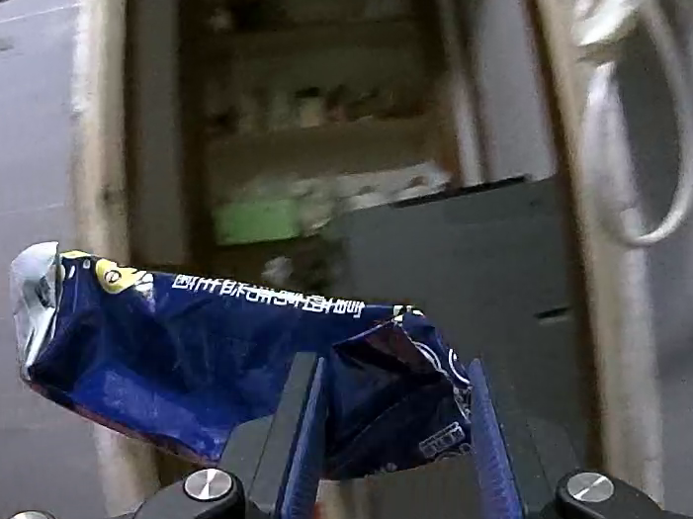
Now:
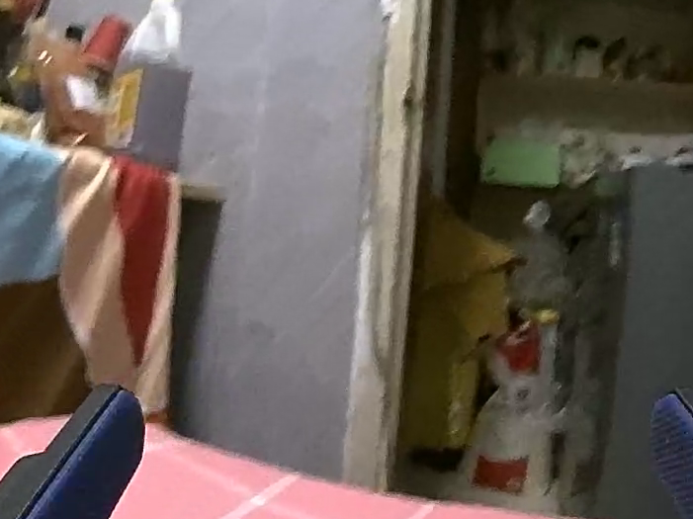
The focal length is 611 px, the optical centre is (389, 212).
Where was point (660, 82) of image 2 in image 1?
[385, 120]
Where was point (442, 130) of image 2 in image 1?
[169, 205]
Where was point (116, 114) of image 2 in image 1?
out of view
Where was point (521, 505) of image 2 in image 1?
out of view
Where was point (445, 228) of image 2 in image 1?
hidden
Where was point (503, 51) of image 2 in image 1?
[226, 115]
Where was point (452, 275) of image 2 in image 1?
hidden
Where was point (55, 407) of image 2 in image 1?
out of view
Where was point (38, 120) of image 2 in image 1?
out of view
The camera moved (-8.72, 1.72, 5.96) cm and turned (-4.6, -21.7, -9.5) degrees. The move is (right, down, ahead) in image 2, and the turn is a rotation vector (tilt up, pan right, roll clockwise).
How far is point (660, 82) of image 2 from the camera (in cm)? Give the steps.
Same point in image 1: (385, 120)
Lens distortion: too large to triangulate
Depth by eye ≈ 187.3 cm
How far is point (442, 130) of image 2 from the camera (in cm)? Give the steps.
Same point in image 1: (169, 205)
Lens distortion: too large to triangulate
Depth by eye ≈ 200.4 cm
